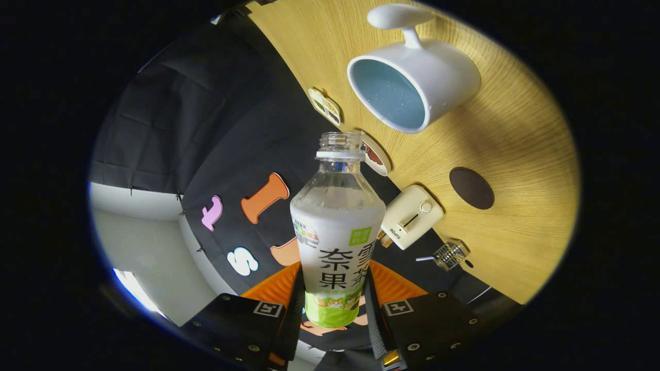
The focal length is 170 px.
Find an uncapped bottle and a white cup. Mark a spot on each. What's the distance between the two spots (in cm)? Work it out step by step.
Uncapped bottle: at (336, 226), depth ≈ 8.3 cm
White cup: at (412, 82), depth ≈ 6.3 cm
Gap across the image ≈ 9.4 cm
Depth gap = 8.3 − 6.3 = 2.0 cm
Total distance = √(gap across the image² + depth gap²) = √(9.4² + 2.0²) = 9.6 cm
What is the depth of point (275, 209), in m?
0.791
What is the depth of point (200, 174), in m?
1.005
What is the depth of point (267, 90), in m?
0.911
